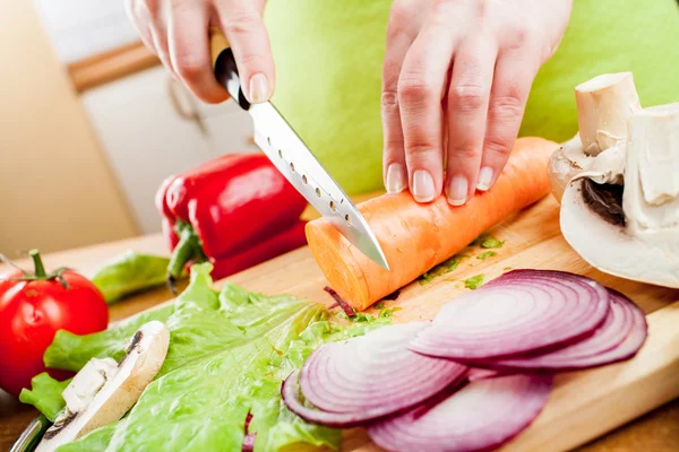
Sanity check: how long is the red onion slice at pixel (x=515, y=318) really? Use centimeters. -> 8.1
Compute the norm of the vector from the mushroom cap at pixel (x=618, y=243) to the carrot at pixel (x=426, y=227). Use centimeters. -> 10.0
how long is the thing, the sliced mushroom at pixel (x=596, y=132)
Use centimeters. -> 6.8
